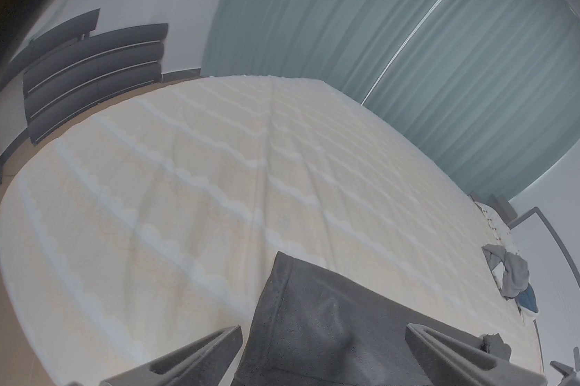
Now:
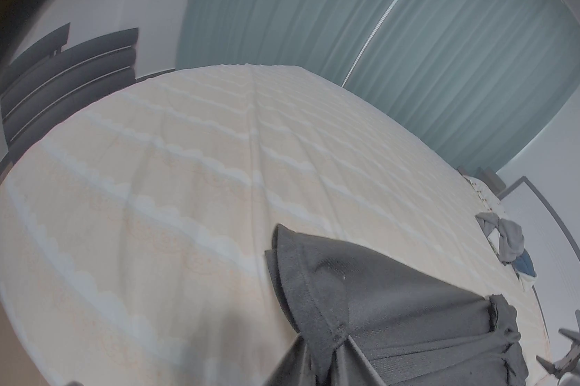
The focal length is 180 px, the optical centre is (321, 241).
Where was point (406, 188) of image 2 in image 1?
[411, 222]
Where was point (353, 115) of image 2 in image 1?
[368, 137]
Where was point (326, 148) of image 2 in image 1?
[334, 177]
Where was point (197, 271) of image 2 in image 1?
[195, 308]
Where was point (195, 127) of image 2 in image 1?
[205, 150]
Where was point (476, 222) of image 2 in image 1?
[482, 254]
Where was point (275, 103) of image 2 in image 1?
[290, 124]
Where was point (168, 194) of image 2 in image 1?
[172, 225]
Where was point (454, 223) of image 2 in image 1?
[458, 258]
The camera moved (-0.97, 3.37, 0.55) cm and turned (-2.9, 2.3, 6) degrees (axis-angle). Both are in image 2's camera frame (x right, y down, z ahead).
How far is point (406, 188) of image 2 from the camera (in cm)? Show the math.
In image 1: (411, 222)
Lens distortion: too large to triangulate
Depth by eye ≈ 34.5 cm
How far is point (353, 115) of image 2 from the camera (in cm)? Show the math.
In image 1: (368, 137)
Lens distortion: too large to triangulate
Depth by eye ≈ 51.5 cm
